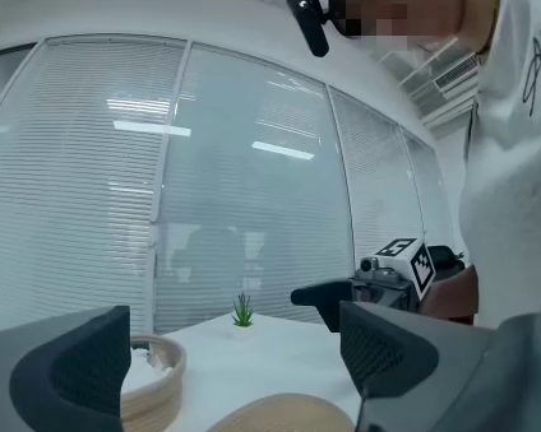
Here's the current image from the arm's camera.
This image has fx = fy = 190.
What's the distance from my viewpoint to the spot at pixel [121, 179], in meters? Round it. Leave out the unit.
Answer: 0.64
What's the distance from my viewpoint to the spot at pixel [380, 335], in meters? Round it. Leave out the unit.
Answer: 0.06
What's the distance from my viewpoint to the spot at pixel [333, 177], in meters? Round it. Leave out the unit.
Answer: 1.17
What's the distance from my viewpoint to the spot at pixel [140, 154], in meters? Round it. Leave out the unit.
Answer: 0.69
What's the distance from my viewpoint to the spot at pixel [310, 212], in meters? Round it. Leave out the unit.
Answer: 1.03
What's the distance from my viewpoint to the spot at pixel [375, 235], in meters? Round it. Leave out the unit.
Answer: 1.27
